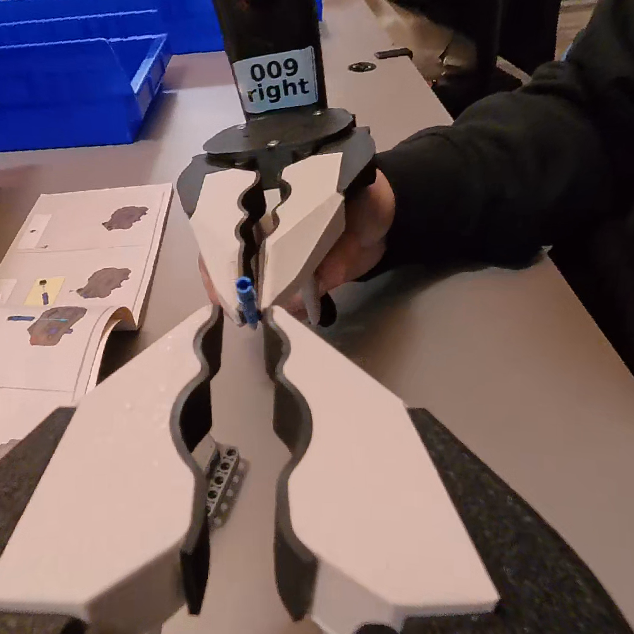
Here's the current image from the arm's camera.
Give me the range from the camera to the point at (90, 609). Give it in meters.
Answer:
0.056 meters
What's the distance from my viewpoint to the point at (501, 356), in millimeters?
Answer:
318 millimeters
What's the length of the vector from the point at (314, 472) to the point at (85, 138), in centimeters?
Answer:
56.3 centimeters
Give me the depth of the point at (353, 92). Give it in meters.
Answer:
0.633 meters
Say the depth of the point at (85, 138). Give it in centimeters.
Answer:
53.7 centimeters
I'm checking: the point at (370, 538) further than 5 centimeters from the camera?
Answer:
yes
